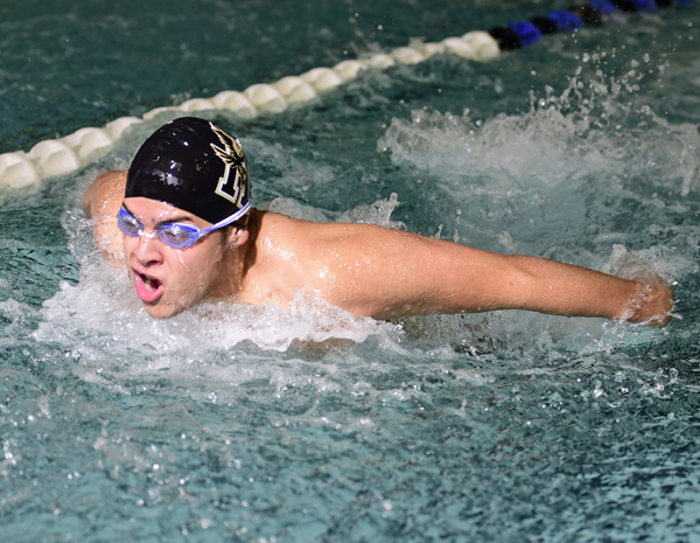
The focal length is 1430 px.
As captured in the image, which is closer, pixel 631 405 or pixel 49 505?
pixel 49 505

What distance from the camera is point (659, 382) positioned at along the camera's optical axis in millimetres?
4762

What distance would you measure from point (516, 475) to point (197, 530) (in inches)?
36.3

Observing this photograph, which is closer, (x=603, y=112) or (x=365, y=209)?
(x=365, y=209)

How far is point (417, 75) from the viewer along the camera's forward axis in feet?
33.2

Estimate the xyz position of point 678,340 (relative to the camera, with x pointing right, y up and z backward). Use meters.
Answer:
(1.22, -0.26, -5.34)

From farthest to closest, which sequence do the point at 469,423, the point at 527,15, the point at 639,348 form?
the point at 527,15, the point at 639,348, the point at 469,423

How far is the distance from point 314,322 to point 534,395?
740 millimetres

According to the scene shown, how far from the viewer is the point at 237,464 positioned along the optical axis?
12.7 ft

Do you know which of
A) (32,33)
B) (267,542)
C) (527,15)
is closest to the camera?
(267,542)

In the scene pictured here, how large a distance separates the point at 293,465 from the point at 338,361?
90 centimetres

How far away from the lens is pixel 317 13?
12812mm

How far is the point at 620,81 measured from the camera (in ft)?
32.0

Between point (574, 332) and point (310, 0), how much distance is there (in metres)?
8.37

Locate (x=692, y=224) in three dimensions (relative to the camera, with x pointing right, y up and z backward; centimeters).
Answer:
(162, 22, -678)

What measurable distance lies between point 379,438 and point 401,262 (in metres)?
0.60

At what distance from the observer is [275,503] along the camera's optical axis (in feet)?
12.1

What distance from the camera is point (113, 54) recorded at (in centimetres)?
1044

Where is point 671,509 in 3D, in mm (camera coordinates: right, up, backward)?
(861, -638, -3844)

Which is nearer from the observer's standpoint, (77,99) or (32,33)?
(77,99)

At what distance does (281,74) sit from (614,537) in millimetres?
7268

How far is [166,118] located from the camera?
833cm

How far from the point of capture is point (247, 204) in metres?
4.39
